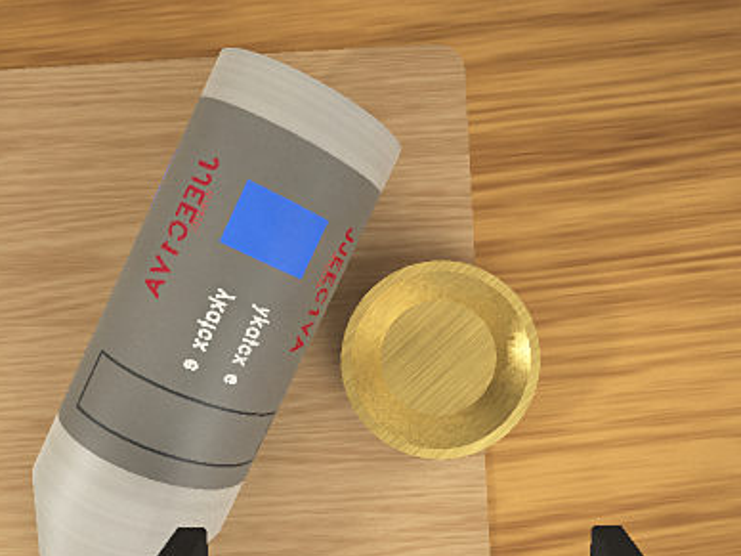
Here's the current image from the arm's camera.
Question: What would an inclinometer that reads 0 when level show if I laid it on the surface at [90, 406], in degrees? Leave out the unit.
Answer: 30

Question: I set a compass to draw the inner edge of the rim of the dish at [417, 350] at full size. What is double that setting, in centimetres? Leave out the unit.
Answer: 6.3

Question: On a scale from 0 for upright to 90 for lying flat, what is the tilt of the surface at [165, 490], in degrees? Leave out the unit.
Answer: 63

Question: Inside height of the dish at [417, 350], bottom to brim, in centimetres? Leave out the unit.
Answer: 0.9

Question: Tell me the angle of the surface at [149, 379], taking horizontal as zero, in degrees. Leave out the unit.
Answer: 4

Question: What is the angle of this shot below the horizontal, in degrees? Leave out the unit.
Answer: 89

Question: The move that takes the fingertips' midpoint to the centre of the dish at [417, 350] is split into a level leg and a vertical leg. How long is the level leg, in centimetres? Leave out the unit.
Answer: 4.2

